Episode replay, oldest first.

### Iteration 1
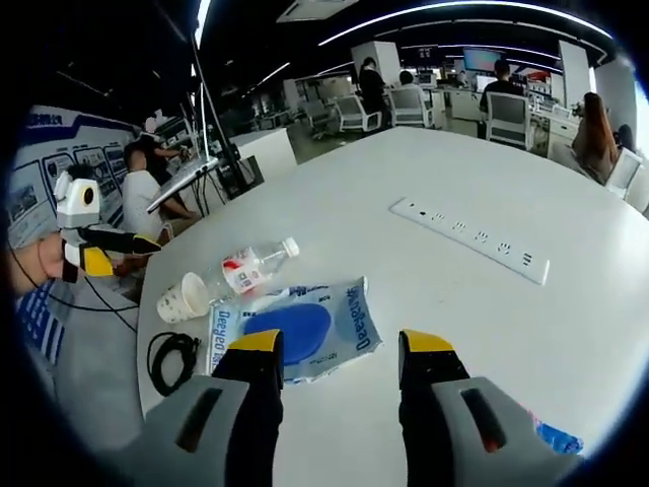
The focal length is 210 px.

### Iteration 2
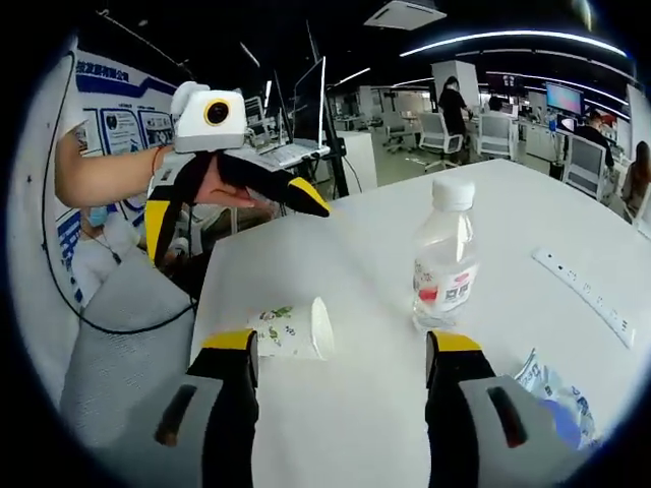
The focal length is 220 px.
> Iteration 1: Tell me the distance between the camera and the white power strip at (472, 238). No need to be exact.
around 28 centimeters
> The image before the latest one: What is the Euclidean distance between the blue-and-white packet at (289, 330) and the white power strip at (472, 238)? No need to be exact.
around 29 centimeters
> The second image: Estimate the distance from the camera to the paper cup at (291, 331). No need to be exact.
around 19 centimeters
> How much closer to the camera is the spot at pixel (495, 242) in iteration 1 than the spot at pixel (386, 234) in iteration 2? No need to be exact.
15 centimeters
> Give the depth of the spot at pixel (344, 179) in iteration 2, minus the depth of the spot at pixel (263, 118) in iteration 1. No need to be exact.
-381 centimeters
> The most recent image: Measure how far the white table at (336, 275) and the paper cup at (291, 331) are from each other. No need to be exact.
around 15 centimeters
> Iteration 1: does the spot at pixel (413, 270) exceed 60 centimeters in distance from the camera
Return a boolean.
false
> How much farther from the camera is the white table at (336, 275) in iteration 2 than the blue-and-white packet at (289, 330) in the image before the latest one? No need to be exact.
11 centimeters
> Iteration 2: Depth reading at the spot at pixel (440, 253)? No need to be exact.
around 15 centimeters
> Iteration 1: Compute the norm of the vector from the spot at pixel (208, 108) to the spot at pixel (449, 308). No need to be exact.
around 82 centimeters
